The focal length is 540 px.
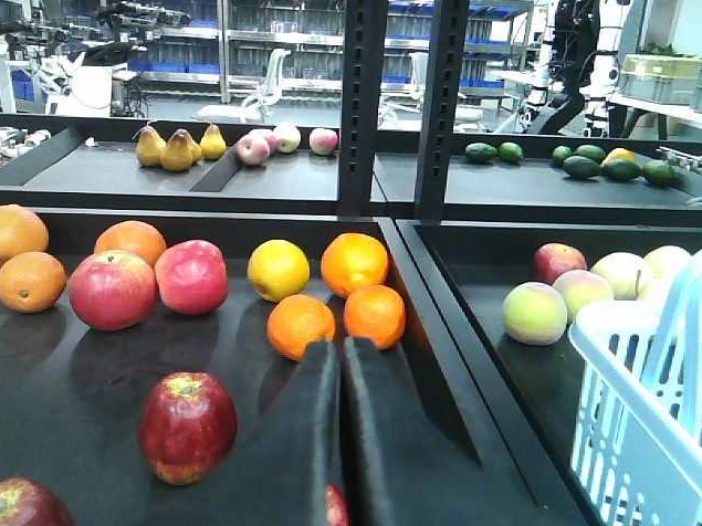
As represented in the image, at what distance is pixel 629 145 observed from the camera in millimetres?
1642

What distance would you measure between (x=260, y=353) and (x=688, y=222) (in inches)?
32.70

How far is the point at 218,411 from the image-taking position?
1.389 feet

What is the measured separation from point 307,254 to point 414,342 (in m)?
0.319

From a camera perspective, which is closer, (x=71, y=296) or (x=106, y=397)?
(x=106, y=397)

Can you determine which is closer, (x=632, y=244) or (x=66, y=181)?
(x=632, y=244)

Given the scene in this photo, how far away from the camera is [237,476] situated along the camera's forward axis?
0.068 meters

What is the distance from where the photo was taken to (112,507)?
413 mm

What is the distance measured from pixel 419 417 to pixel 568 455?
1.592ft

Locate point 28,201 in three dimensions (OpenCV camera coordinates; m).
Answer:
(-0.528, -0.101, 0.889)

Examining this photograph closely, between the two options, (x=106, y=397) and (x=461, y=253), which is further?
(x=461, y=253)

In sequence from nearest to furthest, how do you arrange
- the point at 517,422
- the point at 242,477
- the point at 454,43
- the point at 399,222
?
the point at 242,477 < the point at 517,422 < the point at 454,43 < the point at 399,222

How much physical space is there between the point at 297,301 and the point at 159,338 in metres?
0.172

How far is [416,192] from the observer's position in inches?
35.17

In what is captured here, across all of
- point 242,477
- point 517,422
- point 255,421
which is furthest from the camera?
point 255,421

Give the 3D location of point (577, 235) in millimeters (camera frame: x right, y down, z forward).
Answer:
(360, -44, 883)

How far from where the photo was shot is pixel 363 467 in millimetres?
72

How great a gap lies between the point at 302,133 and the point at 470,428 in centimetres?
127.1

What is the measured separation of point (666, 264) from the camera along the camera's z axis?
0.788m

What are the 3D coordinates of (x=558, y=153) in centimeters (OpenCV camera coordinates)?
(58.8, -31.2, 155.9)

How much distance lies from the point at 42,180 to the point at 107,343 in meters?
0.727

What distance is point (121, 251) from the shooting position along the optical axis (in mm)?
648

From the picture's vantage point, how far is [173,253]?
649 mm
